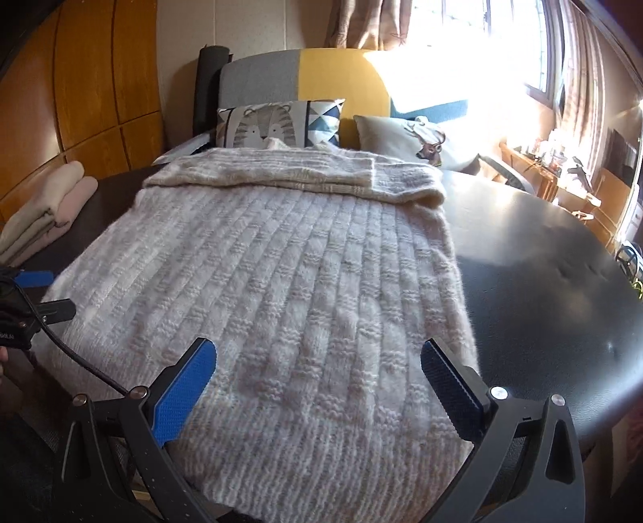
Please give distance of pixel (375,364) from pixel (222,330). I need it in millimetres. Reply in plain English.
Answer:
Pixel (375,364) and pixel (222,330) sit about 98 mm from each other.
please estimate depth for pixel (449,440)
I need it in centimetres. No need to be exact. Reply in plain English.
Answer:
Pixel (449,440) has a depth from the camera of 9 cm.
